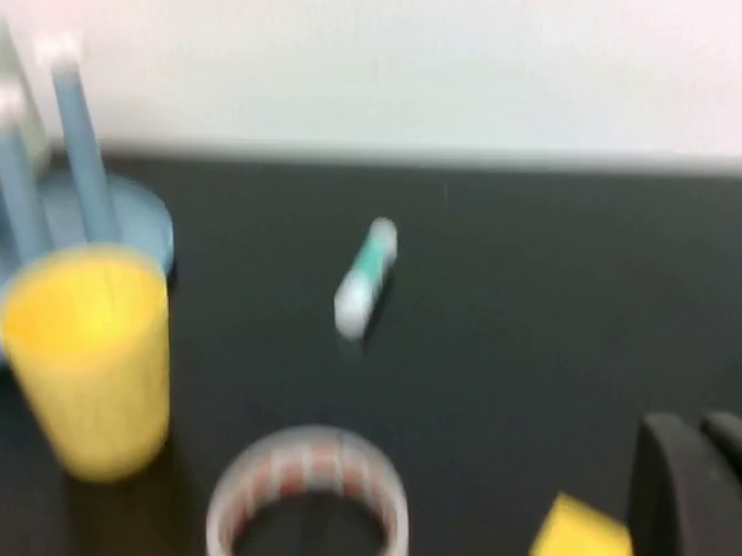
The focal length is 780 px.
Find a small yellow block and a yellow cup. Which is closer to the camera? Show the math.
Small yellow block: pixel (574, 530), depth ≈ 35.8 cm
Yellow cup: pixel (84, 312), depth ≈ 42.5 cm
Depths: 35.8 < 42.5
Closer to the camera: small yellow block
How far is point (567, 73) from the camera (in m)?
0.63
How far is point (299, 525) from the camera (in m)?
0.39
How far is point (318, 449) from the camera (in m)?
0.41
